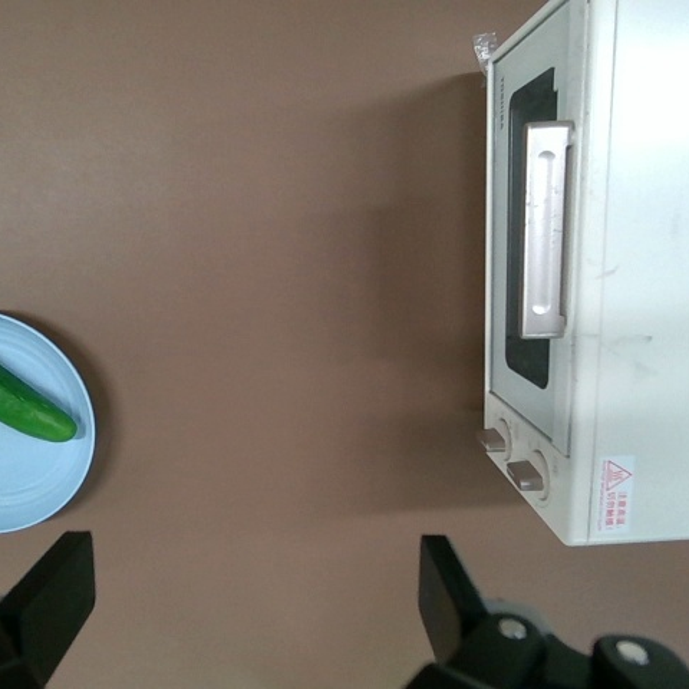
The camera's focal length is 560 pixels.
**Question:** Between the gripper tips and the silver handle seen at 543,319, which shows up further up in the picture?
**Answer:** The silver handle seen at 543,319 is further up in the picture.

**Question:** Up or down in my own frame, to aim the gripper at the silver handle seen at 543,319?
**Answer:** You'd move up.

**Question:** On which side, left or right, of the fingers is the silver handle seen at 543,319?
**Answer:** Right for the silver handle seen at 543,319.

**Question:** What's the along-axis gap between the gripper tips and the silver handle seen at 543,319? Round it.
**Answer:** Approx. 8 inches.

